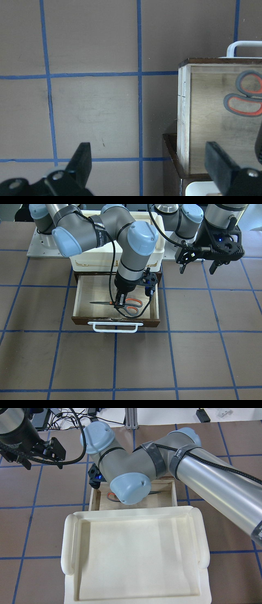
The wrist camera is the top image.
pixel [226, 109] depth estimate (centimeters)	37.3
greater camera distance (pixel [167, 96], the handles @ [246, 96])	pixel [167, 96]
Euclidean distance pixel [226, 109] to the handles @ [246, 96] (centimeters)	4.7
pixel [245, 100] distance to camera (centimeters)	37.3
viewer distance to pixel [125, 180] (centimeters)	53.2
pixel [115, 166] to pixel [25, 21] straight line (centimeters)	44.0
